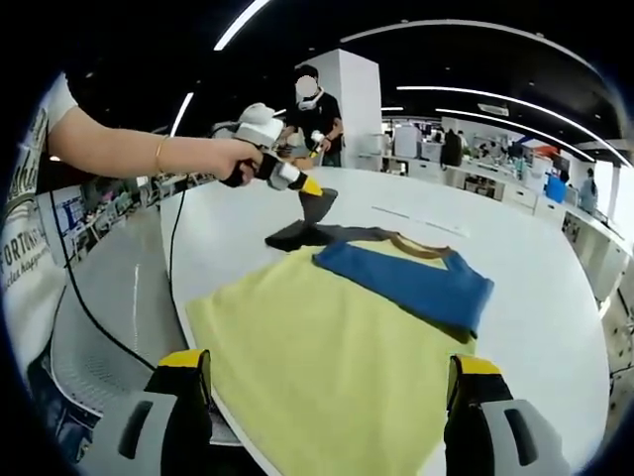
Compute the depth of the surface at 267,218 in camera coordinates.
58.0 centimeters

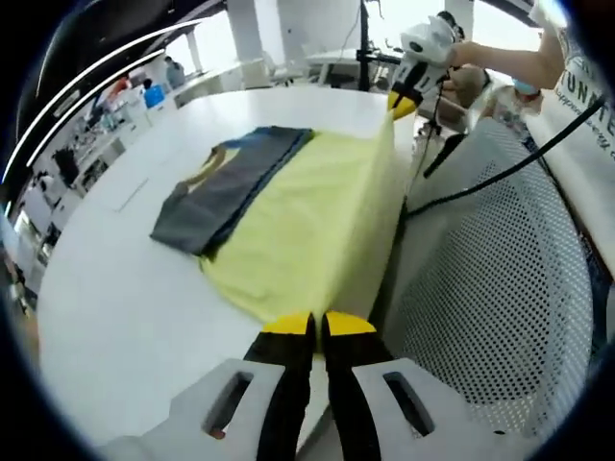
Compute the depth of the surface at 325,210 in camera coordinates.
26.0 centimeters

